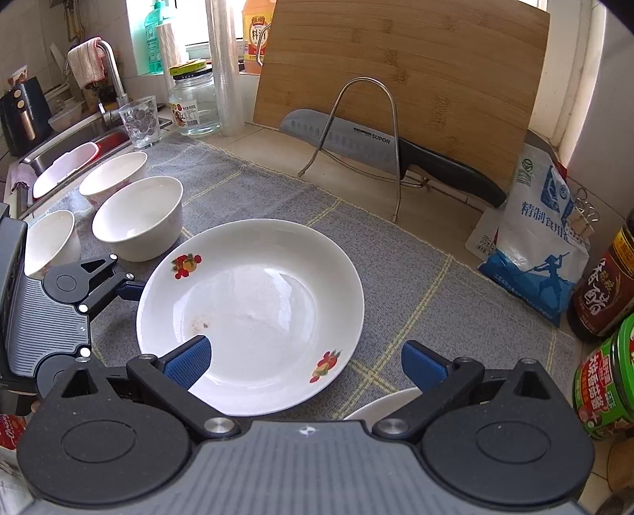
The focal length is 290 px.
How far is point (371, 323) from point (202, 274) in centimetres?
15.7

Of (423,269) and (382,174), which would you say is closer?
(423,269)

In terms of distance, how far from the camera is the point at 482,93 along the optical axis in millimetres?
221

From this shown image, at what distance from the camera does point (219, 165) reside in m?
0.40

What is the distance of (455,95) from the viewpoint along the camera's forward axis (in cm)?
23.9

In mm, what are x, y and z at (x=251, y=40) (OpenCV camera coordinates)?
(-99, -412, 400)

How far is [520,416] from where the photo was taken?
47mm

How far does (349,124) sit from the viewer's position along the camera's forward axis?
310 mm

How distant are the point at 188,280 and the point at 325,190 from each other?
7.95 inches

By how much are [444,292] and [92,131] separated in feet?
4.03

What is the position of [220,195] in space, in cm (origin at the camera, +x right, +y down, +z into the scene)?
(-11.1, -9.7, 35.9)

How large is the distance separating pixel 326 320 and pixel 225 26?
0.47m

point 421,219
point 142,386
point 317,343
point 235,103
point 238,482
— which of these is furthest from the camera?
point 235,103

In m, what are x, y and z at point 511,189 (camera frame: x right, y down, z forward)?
(0.212, -0.085, 0.243)

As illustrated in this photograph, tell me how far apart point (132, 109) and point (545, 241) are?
2.148ft

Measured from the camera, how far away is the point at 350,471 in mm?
40

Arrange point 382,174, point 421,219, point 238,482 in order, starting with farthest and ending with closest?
point 382,174 > point 421,219 > point 238,482

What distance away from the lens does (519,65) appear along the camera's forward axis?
18.1 centimetres

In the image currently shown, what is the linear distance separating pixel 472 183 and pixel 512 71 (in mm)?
136

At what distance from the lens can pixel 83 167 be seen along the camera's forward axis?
46.5cm

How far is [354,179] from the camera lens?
0.38 metres

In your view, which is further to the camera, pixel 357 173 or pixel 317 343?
pixel 357 173

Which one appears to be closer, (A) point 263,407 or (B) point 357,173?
(A) point 263,407
